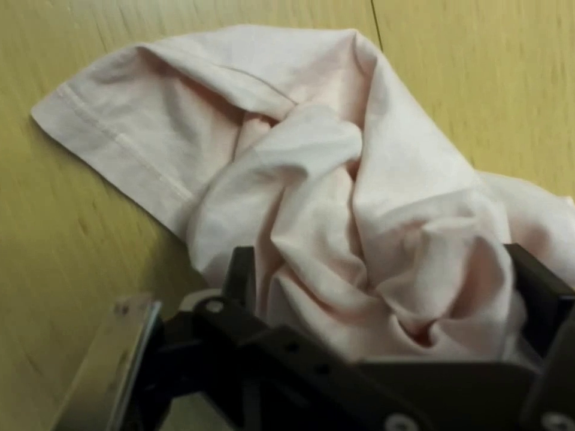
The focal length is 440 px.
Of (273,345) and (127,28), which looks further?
(127,28)

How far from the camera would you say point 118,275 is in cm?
20.2

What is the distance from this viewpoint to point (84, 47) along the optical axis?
0.585 ft

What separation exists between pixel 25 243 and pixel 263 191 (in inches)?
4.09

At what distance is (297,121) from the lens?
18.3cm

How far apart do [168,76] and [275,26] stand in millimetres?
52

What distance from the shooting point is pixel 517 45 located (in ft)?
0.75

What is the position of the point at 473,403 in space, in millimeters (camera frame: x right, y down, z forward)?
(34, 35, 80)

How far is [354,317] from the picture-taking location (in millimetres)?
165

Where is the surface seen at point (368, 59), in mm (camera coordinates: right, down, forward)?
(36, -69, 194)

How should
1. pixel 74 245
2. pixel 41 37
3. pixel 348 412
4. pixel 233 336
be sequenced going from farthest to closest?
pixel 74 245, pixel 41 37, pixel 233 336, pixel 348 412

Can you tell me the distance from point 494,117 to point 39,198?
22.6 centimetres

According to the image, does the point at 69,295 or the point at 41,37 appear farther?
the point at 69,295

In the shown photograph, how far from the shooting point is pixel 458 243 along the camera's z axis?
5.80 inches

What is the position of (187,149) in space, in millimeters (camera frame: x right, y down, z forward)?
(-44, -29, 195)

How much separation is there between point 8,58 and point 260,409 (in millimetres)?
164

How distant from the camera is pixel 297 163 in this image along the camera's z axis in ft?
0.58

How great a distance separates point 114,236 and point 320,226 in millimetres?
93

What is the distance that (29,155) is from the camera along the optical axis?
18.3 cm

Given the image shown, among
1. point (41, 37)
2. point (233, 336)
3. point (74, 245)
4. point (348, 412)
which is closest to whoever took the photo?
point (348, 412)

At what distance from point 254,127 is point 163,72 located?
44 millimetres

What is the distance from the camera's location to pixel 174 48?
0.18 metres
